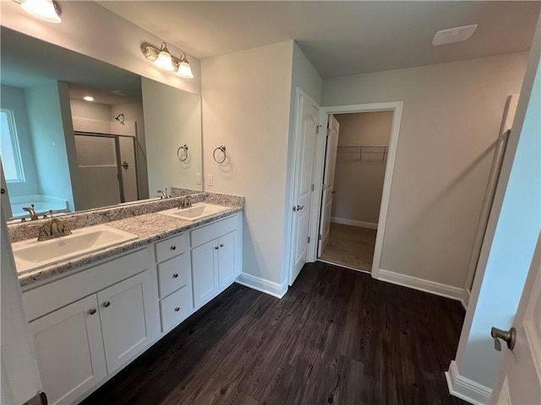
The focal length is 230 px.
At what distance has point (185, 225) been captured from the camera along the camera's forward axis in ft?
5.91

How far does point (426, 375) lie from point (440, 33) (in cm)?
251

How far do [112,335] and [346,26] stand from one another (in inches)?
103

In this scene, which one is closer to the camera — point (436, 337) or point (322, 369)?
point (322, 369)

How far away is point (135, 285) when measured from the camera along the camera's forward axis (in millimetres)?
1497

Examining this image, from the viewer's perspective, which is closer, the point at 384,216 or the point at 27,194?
the point at 27,194

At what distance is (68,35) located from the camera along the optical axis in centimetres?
147

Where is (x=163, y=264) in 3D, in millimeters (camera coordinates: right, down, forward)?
(-774, 450, 1669)

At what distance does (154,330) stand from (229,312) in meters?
0.69

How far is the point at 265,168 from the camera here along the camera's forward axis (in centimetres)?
226

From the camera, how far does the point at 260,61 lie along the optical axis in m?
2.11

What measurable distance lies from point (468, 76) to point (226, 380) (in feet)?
10.8

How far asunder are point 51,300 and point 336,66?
115 inches

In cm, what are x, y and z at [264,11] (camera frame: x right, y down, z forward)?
(-4, -130, 157)

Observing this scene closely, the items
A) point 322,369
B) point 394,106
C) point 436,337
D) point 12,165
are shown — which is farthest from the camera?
point 394,106

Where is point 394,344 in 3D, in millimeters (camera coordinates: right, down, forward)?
(1011, 1162, 1881)

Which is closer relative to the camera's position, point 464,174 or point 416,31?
point 416,31

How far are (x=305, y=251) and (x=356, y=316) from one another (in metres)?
1.07

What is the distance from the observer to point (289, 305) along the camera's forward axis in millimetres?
2328

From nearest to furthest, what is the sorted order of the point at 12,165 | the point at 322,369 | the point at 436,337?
the point at 12,165 → the point at 322,369 → the point at 436,337

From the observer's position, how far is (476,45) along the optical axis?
6.23ft

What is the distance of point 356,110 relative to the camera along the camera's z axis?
270cm

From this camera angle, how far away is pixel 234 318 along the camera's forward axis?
82.9 inches
